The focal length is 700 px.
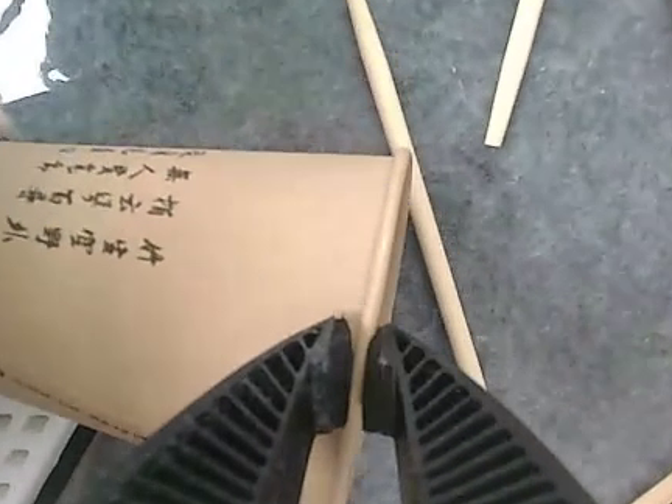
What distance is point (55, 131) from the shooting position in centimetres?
17.8

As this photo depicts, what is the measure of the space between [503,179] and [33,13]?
11.9 cm

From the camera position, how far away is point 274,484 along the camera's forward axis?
0.099 metres

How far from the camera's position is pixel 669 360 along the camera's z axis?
0.589ft

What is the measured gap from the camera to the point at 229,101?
0.173 metres

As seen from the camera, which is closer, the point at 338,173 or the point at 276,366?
the point at 276,366

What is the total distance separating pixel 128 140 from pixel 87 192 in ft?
0.087

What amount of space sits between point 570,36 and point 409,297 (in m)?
0.076

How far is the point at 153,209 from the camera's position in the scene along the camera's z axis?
0.150m

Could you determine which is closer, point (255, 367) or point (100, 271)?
point (255, 367)

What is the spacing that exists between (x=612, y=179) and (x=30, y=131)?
0.144 metres

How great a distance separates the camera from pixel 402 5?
6.47 inches

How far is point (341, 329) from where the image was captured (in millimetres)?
126

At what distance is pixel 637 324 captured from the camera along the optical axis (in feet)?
0.584

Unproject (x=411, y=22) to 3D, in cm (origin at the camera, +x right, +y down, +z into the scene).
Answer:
(1.8, -5.5, 16.5)

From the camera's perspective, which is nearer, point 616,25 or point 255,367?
point 255,367

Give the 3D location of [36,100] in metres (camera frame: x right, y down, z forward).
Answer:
(-0.072, -0.037, 0.177)
